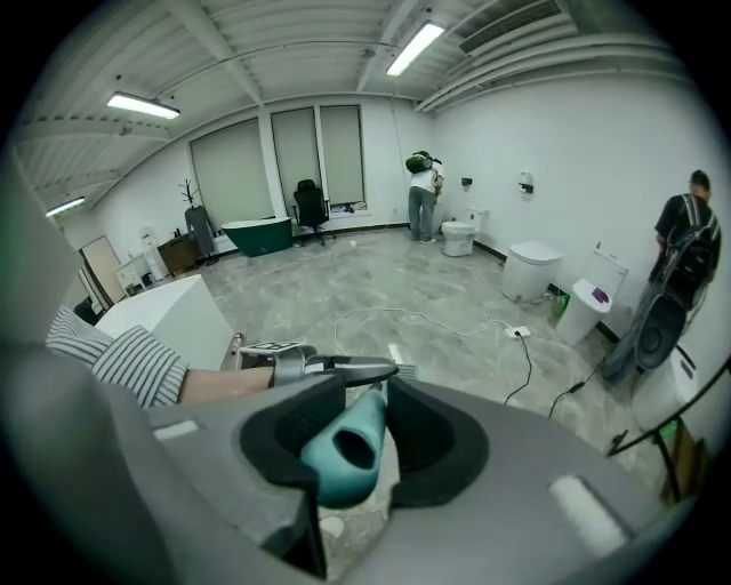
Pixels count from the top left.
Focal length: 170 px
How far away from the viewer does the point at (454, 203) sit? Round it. The point at (454, 203) lies at roughly 2.9 m from the camera.
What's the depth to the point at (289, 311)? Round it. The point at (289, 311) lies at roughly 1.5 m from the camera.
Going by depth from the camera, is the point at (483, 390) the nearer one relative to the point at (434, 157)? Yep.
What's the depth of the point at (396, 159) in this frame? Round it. Relative to the camera, the point at (396, 159) sits at a depth of 3.0 m.
